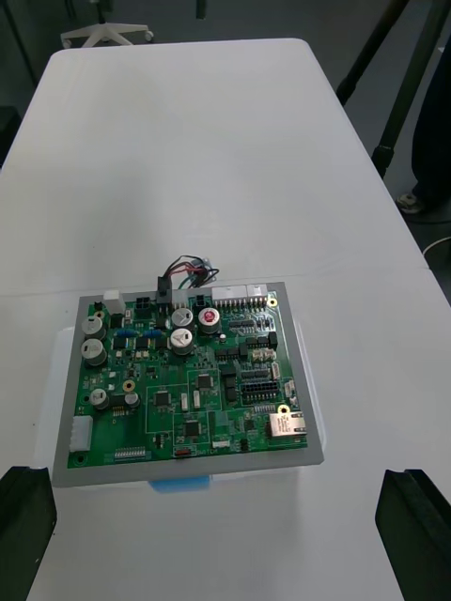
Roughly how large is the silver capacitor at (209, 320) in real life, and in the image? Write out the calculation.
Actual size ≈ 2.2 cm
Endpoints: (209, 307), (209, 333)
Size in pixels = 333 - 307 = 26 px
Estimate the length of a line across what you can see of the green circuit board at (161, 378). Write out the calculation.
Actual size ≈ 17.0 cm
Endpoints: (78, 386), (290, 366)
Size in pixels = √((290 - 78)² + (386 - 366)²) = 213 px
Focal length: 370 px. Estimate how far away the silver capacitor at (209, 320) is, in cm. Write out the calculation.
Distance = focal length · actual size / size in pixels = 370 · 2.2 / 26 = 31.3 cm
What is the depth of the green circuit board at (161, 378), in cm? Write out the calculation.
Distance = focal length · actual size / size in pixels = 370 · 17.0 / 213 = 29.5 cm
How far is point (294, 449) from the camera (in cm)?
26.4
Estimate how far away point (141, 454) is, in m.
0.26
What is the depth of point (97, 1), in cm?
286.8
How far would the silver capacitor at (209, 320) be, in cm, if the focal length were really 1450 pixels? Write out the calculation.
Distance = focal length · actual size / size in pixels = 1450 · 2.2 / 26 = 122.7 cm
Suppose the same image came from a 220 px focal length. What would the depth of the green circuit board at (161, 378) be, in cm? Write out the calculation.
Distance = focal length · actual size / size in pixels = 220 · 17.0 / 213 = 17.6 cm
